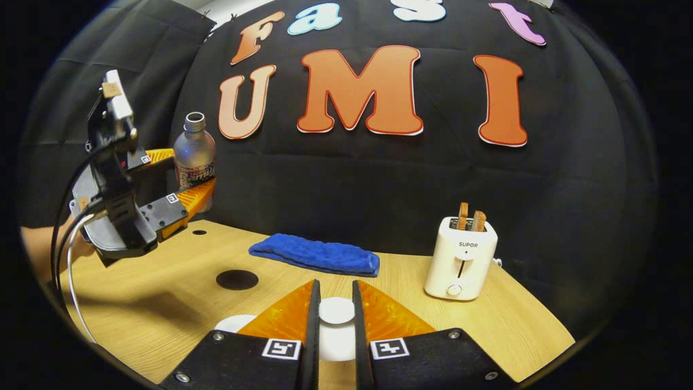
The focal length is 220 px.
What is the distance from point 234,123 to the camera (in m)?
0.69

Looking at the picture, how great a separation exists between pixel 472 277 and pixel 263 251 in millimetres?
523

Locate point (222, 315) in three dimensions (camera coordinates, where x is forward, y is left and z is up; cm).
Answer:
(27.0, 20.7, -23.6)

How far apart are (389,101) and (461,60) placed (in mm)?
256

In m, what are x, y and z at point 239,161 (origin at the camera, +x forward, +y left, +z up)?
(0.695, 0.379, 0.135)

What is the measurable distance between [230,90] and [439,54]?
760 mm

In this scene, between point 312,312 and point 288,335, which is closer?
point 288,335

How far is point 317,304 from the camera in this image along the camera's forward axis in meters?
0.12

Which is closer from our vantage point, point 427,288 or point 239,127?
point 427,288

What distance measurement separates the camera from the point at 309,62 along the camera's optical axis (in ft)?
1.86

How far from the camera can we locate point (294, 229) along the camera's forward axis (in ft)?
2.22

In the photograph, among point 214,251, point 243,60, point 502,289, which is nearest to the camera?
point 502,289

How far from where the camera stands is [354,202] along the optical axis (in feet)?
1.97

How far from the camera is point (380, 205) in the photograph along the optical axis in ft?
1.90

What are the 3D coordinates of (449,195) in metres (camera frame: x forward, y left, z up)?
(0.503, -0.261, -0.002)

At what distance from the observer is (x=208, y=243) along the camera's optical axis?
0.58 meters

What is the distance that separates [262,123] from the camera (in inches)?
25.61

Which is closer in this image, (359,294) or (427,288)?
(359,294)

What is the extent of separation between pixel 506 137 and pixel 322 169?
1.670ft

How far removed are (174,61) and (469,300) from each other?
63.33 inches

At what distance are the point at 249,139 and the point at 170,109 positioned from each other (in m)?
0.64

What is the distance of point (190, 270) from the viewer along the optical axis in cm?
38.9

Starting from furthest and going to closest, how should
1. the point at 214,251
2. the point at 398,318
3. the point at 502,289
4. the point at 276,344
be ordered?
the point at 214,251
the point at 502,289
the point at 398,318
the point at 276,344
